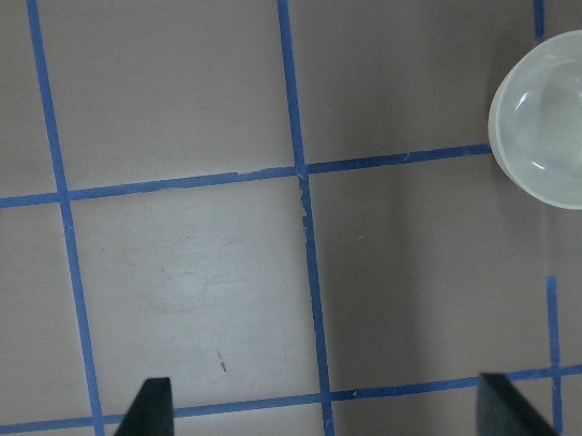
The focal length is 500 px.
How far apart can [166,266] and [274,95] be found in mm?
203

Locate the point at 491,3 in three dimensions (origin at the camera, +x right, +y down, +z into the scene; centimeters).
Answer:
(19.2, -20.6, 47.6)

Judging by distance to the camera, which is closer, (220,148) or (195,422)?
(220,148)

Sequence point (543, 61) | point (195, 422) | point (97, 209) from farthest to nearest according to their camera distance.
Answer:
1. point (195, 422)
2. point (97, 209)
3. point (543, 61)

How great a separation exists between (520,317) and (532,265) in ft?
0.183

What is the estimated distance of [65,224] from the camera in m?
0.497

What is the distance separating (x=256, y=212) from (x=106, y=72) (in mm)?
200

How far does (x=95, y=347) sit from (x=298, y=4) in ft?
1.316

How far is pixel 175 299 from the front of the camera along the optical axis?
0.510 meters

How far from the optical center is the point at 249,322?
515mm

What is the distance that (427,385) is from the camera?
526mm

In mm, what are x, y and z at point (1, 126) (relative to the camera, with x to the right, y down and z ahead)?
(-285, -90, 483)

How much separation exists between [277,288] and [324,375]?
0.105 metres

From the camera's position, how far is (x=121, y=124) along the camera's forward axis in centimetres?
48.5

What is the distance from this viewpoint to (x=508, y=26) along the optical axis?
0.479 meters

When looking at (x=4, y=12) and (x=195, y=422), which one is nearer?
(x=4, y=12)

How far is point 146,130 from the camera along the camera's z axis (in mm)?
486

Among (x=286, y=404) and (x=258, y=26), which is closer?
(x=258, y=26)

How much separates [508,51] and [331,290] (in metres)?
0.292

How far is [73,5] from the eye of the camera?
46.9 centimetres

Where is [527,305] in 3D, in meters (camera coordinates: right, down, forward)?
(0.243, 0.090, 0.516)

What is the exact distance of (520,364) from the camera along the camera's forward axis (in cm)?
52.5

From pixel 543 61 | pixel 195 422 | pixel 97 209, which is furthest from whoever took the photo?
pixel 195 422
